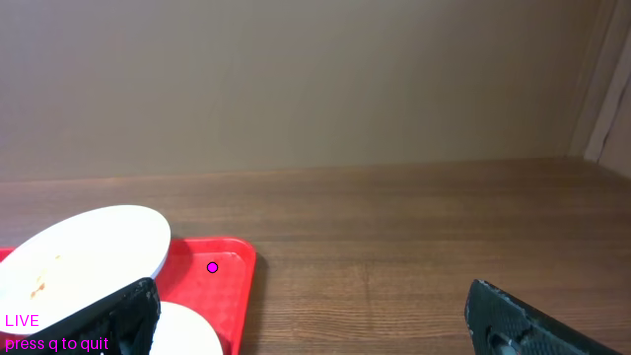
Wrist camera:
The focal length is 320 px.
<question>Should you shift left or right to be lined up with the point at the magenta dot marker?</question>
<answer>left</answer>
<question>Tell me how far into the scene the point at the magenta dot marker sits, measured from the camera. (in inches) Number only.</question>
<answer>14.7</answer>
